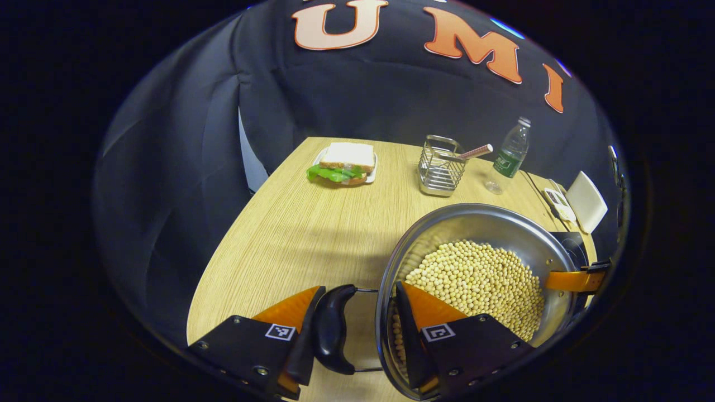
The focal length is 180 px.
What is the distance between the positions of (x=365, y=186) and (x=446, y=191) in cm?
15.6

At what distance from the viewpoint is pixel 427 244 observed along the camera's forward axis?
191mm

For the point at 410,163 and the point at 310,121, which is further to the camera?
the point at 310,121

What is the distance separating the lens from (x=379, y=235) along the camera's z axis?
25.3 cm

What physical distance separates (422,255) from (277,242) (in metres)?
0.197

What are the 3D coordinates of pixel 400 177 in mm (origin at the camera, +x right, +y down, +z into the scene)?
(94, -63, 370)

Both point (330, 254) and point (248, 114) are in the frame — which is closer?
point (330, 254)

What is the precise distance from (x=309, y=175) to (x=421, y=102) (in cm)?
44.0

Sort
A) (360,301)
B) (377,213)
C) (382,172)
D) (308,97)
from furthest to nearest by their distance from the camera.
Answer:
(308,97) → (382,172) → (377,213) → (360,301)

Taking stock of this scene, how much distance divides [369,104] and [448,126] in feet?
0.906

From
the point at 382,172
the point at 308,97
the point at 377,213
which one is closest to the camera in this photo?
the point at 377,213

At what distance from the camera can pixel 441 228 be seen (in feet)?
0.617

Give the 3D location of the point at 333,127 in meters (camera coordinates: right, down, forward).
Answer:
(-0.084, -0.308, 0.584)

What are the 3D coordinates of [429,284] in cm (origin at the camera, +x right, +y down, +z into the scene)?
(7.9, 10.0, 16.3)

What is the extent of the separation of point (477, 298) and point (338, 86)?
2.181 ft

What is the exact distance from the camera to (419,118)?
0.499 m

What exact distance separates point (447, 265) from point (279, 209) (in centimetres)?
27.0

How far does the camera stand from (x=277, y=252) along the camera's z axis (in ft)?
0.732

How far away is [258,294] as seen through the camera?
17.2 centimetres

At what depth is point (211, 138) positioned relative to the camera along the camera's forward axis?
0.361 meters

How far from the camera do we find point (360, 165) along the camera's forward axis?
31.2 cm

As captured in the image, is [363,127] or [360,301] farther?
[363,127]

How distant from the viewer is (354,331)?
0.486 ft
